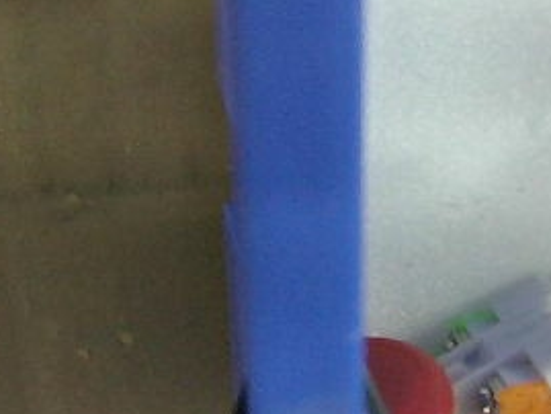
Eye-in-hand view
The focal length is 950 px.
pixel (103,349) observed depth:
0.277 meters
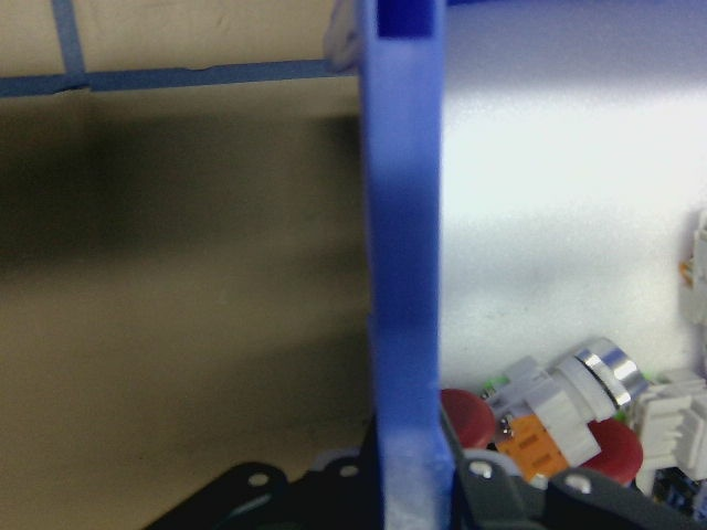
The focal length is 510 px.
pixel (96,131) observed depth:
0.275 meters
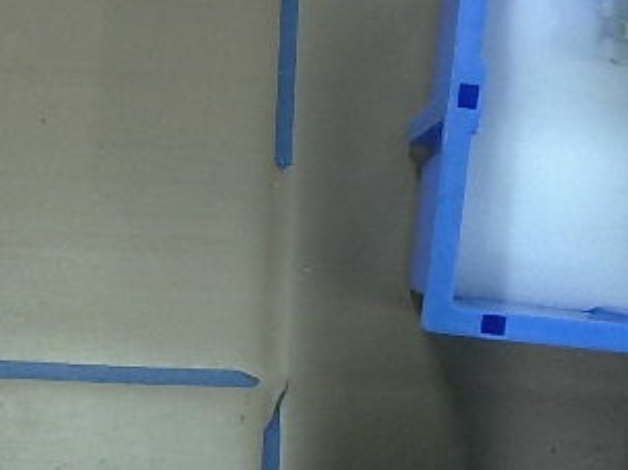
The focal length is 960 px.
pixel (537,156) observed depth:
0.533 meters
